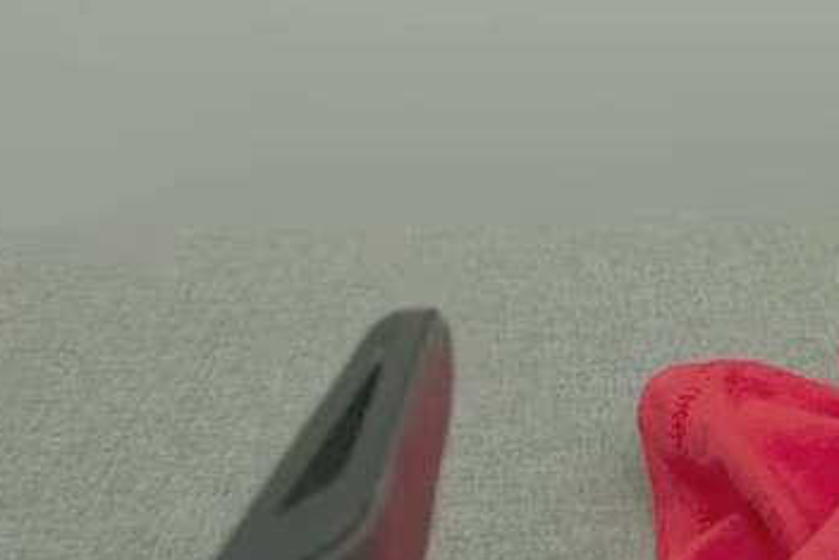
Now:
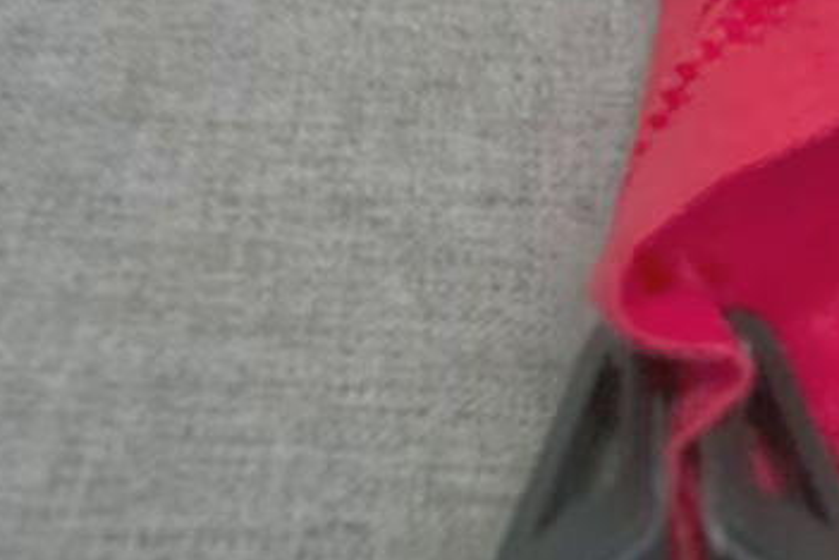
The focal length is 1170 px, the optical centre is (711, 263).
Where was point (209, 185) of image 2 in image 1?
out of view
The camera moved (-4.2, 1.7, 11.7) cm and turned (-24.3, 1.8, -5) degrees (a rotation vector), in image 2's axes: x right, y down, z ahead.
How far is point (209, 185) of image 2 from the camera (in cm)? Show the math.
In image 1: out of view, so can't triangulate
Estimated depth: about 10.4 cm
